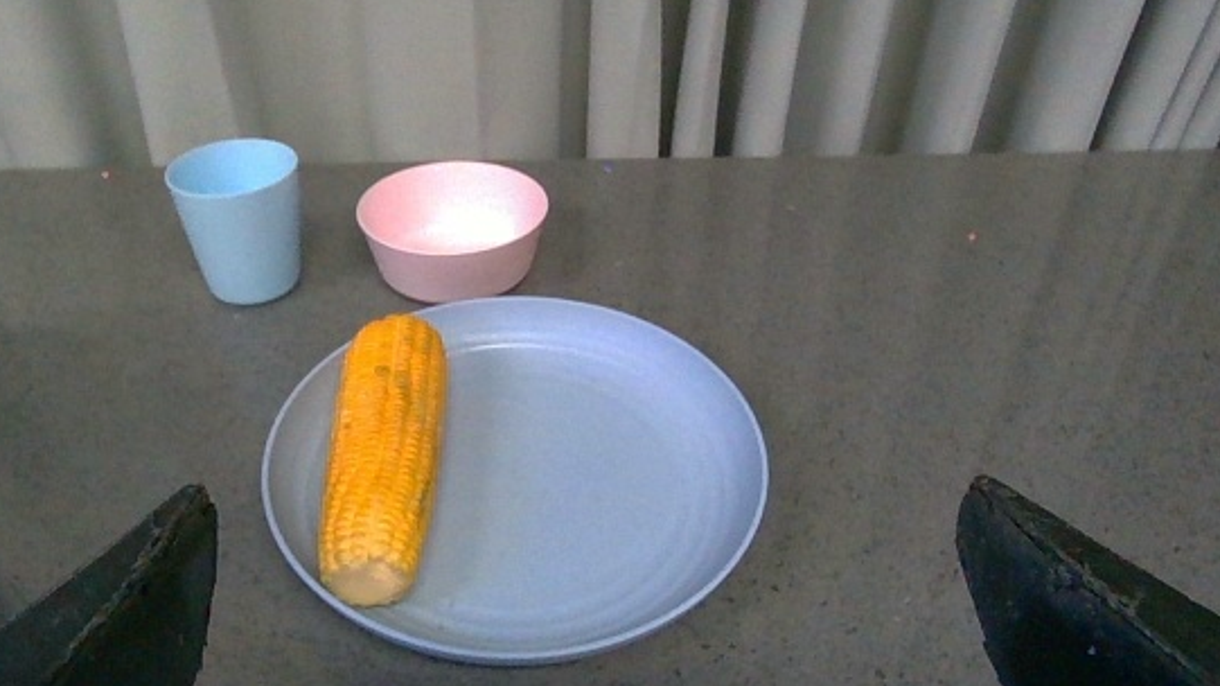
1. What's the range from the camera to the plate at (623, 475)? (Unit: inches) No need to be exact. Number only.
17
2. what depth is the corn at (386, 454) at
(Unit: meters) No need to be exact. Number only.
0.37
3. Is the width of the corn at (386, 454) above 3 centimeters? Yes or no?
Yes.
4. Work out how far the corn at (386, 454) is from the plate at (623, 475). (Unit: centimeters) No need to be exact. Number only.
12
